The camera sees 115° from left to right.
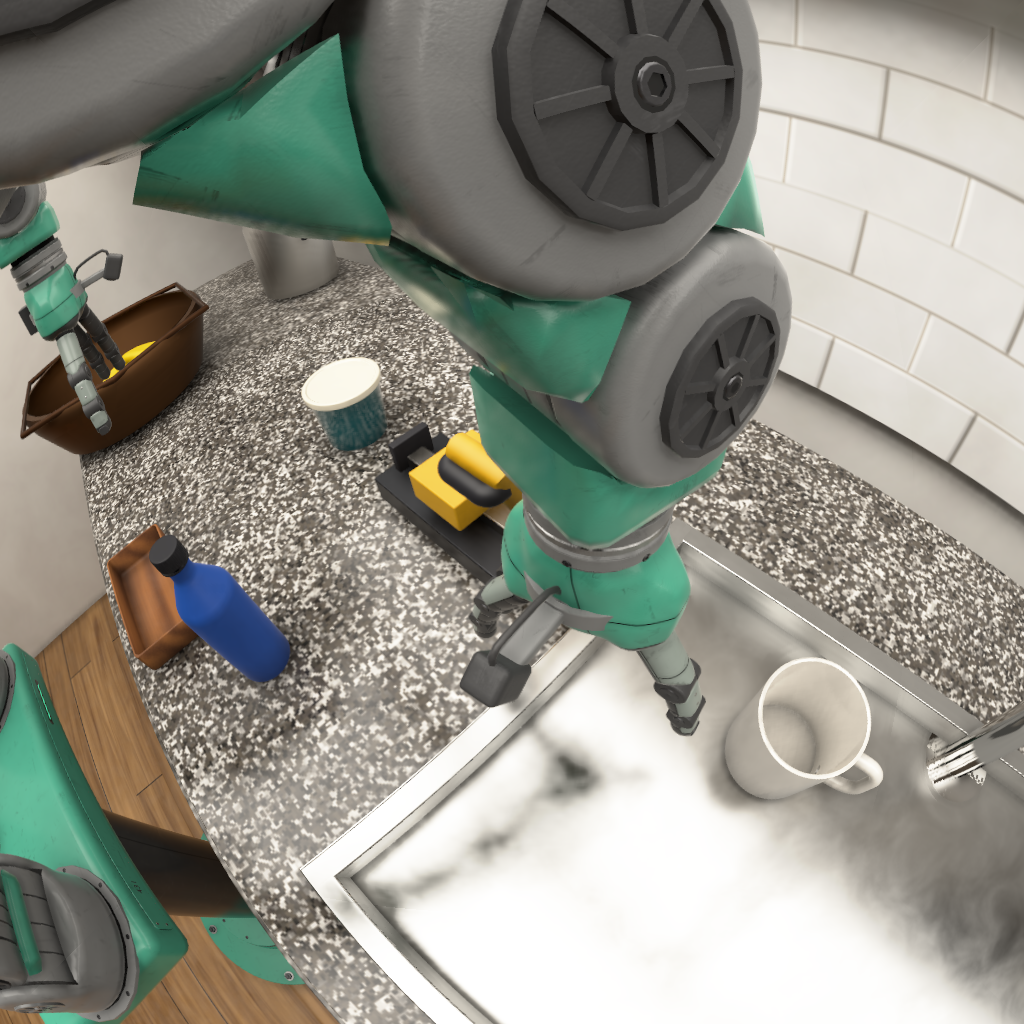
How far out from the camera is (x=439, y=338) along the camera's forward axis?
80.9 centimetres

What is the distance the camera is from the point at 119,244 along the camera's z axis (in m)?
1.115

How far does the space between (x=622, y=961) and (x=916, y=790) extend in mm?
288

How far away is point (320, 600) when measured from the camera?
0.493 metres

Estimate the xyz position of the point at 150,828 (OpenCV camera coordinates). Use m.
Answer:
(-0.607, 0.531, 0.590)

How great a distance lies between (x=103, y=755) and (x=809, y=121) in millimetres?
2276

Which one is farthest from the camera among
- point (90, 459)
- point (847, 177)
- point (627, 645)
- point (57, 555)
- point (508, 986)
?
point (57, 555)

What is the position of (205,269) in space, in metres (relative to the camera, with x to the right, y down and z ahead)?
(-1.044, -0.826, 1.389)

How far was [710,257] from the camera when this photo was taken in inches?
3.44

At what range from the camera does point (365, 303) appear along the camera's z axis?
94.1 centimetres

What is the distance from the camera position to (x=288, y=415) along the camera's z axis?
0.711 meters

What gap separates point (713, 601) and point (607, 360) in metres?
0.415

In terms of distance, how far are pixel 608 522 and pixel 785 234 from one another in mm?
609

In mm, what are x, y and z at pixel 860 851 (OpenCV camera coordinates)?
(282, 275, 281)

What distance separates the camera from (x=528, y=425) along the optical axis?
0.463 ft

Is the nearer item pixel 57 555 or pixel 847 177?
pixel 847 177

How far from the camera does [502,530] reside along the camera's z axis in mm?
478

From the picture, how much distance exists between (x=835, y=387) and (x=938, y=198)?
30.7 centimetres

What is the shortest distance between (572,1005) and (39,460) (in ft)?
6.569

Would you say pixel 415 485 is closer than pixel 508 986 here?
No

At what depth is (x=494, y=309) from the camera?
3.14 inches

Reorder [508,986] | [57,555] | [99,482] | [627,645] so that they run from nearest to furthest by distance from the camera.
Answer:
1. [627,645]
2. [508,986]
3. [99,482]
4. [57,555]

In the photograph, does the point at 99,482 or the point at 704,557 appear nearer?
the point at 704,557
